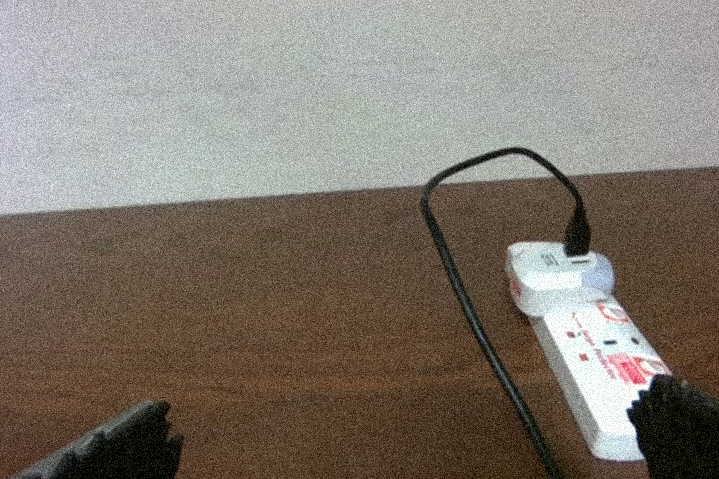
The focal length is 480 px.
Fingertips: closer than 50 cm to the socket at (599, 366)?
yes
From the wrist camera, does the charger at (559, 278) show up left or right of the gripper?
right
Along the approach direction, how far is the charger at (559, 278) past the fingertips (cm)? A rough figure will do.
around 23 cm
